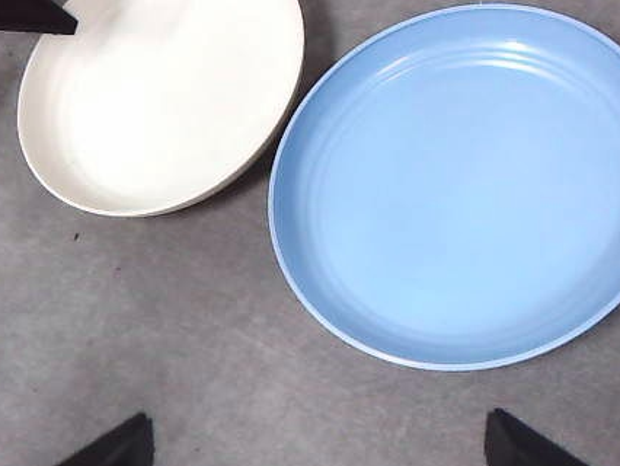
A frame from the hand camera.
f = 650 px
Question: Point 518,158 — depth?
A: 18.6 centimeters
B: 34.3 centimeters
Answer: B

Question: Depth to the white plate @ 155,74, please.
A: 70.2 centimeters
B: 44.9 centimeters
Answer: B

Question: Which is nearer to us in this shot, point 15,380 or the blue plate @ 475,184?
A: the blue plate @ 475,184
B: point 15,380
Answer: A

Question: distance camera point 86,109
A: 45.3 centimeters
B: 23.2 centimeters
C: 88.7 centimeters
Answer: A

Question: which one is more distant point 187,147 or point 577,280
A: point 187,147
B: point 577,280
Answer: A

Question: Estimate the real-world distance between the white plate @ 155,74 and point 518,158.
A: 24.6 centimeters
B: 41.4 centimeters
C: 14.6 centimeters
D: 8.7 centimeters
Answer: A

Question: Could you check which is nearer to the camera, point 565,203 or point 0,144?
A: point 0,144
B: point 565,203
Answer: B

